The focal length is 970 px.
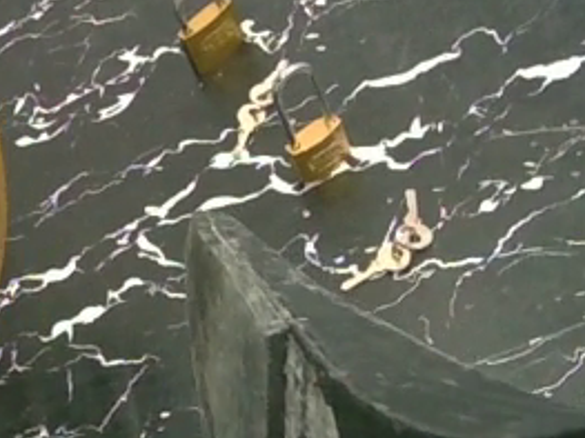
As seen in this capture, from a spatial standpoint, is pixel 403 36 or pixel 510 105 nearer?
pixel 510 105

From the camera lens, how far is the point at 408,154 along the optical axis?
493 millimetres

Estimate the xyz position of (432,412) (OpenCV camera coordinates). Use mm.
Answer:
(9, 14, 76)

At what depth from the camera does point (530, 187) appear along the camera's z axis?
467 mm

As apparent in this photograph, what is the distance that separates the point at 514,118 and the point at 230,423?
400 millimetres

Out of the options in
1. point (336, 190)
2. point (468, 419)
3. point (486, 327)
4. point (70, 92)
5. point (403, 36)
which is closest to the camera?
point (468, 419)

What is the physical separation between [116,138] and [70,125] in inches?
1.45

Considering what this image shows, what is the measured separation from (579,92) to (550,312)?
118mm

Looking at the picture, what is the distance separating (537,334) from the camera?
16.83 inches

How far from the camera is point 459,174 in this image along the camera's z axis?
48.0 cm

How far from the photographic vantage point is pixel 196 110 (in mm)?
545

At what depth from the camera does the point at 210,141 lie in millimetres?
529

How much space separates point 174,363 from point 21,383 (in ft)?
0.259

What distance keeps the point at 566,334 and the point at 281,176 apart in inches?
5.97

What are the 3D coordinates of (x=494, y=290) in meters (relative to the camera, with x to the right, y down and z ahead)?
(0.081, 0.029, 0.443)

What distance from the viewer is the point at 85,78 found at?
1.917 ft

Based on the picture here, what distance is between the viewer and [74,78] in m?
0.587

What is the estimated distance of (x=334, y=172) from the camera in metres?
0.497

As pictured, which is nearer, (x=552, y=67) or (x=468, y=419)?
(x=468, y=419)

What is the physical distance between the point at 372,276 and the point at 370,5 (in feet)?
0.584

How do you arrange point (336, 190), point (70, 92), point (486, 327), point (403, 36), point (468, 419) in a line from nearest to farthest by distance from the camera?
1. point (468, 419)
2. point (486, 327)
3. point (336, 190)
4. point (403, 36)
5. point (70, 92)

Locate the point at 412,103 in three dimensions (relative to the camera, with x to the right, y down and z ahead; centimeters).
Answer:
(5.8, -5.9, 51.1)
